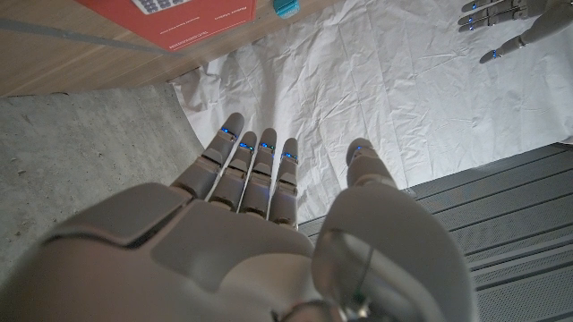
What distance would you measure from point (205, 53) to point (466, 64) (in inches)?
39.58

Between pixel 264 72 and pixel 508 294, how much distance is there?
171.9cm

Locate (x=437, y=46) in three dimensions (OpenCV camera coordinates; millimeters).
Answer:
(608, -432, 781)

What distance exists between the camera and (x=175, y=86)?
0.779 m

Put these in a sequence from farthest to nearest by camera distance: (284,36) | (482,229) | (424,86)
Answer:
1. (482,229)
2. (424,86)
3. (284,36)

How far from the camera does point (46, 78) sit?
1.119ft

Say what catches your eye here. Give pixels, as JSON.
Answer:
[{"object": "pale calculator", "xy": [154, 4]}]

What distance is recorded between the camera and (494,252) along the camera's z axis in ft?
4.209

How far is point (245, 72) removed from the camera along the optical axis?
81.8cm

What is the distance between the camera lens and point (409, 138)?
915 mm

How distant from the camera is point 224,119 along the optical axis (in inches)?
34.29

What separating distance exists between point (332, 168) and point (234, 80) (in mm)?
580

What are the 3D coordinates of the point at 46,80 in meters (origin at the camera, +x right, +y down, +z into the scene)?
(-0.417, -0.138, 0.350)

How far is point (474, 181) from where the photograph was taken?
1797mm

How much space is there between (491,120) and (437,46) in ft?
1.370

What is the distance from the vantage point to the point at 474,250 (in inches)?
52.54

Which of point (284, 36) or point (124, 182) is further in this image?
point (284, 36)

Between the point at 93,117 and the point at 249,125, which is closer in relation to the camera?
the point at 93,117
